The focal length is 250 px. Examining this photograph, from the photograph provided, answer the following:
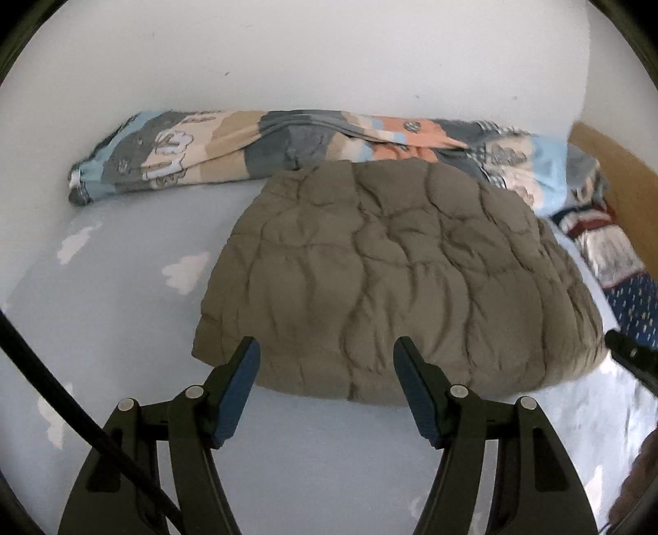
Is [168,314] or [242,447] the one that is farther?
[168,314]

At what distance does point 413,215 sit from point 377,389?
18.4cm

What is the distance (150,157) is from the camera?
480 millimetres

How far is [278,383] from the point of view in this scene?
190 millimetres

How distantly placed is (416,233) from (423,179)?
0.312ft

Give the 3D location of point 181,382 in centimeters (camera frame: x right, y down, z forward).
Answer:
(-15.5, 11.6, 21.9)

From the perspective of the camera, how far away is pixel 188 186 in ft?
1.75

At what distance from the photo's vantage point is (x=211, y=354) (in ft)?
0.64

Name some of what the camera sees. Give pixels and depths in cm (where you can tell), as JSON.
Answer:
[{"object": "pale blue bed sheet", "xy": [123, 312], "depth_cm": 26.9}, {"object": "wooden headboard", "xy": [617, 173]}, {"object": "quilted olive-brown jacket", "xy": [394, 271], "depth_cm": 21.7}, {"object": "patchwork quilt", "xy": [287, 144], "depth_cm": 50.0}, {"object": "black cable", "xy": [61, 395]}]

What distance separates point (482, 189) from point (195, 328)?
1.362 ft

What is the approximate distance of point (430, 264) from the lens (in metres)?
0.22

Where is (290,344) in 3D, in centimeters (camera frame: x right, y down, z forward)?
(-2.9, 5.5, 19.4)

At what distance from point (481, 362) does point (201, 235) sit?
43.6 centimetres

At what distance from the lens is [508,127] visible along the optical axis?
0.50 metres

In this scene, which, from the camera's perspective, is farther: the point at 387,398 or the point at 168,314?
the point at 168,314

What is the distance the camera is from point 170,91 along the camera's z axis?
2.342 ft

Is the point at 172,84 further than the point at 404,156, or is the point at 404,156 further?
the point at 172,84

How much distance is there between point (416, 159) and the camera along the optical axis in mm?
308
